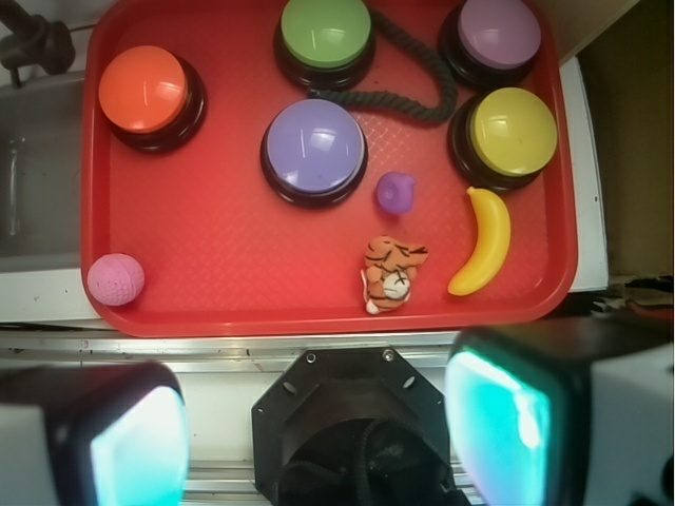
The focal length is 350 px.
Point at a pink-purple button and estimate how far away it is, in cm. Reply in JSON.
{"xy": [498, 37], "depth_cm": 26.3}
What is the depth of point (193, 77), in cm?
27.9
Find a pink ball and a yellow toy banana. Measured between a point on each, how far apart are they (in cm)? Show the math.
Pink ball: pixel (115, 278), depth: about 26.2 cm
Yellow toy banana: pixel (483, 241), depth: about 27.5 cm
Offset across the image: about 29.0 cm
Depth offset = 27.5 - 26.2 = 1.3 cm
Total distance = sqrt(offset across the image^2 + depth offset^2) = sqrt(29.0^2 + 1.3^2) = 29.0 cm
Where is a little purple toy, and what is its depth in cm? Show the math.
Pixel: (397, 193)
Edge pixels: (393, 214), (396, 172)
Size in the image = sqrt((396 - 393)^2 + (214 - 172)^2) = 42 px
Real size: about 3.2 cm
Distance from the camera = focal length * real size / size in the image = 350 * 3.2 / 42 = 26.7 cm
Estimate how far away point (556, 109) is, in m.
0.282
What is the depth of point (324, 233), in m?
0.291
